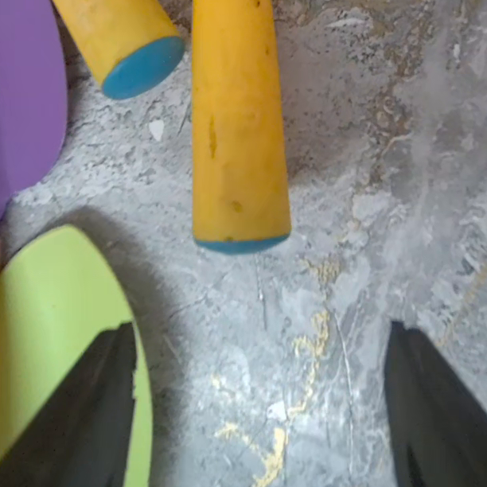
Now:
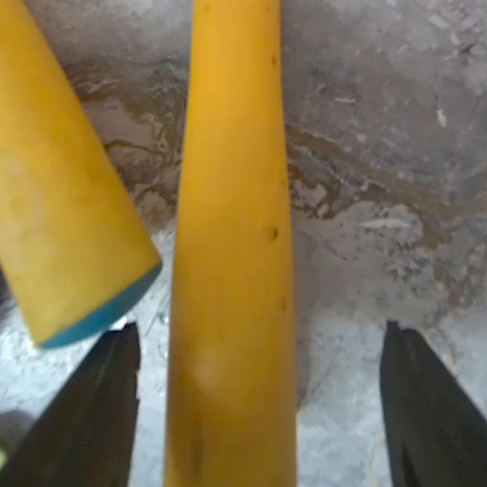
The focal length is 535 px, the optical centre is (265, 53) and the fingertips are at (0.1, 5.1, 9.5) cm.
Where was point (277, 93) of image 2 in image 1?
out of view
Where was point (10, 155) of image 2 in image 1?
out of view
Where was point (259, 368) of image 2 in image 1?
[252, 84]
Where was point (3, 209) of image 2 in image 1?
out of view
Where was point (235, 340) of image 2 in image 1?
[233, 65]
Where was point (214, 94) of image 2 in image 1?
out of view
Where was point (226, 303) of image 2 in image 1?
[225, 45]
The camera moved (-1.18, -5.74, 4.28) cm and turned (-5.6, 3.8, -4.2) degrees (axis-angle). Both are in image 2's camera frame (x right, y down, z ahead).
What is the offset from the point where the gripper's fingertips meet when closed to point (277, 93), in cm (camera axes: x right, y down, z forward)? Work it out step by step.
Match in image 1: out of view, so can't triangulate
Depth ≈ 10.2 cm
Right of the camera = (x − centre x) × depth / focal length = (277 − 265) × 10.2 / 535 = 0.2 cm
Down from the camera = (y − centre y) × depth / focal length = (93 − 53) × 10.2 / 535 = 0.8 cm
From the fingertips = (right, down, depth) − fingertips = (0.2, 0.8, 10.2) − (0.1, 5.1, 9.5) = (0.1, -4.3, 0.7) cm
Between the fingers? no
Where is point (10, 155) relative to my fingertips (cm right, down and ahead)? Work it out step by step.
Match in image 1: out of view, so can't triangulate
Depth ≈ 9.9 cm
Right of the camera = (x − centre x) × depth / focal length = (10 − 265) × 9.9 / 535 = -4.7 cm
Down from the camera = (y − centre y) × depth / focal length = (155 − 53) × 9.9 / 535 = 1.9 cm
From the fingertips = (right, down, depth) − fingertips = (-4.7, 1.9, 9.9) − (0.1, 5.1, 9.5) = (-4.8, -3.2, 0.4) cm
Between the fingers? no
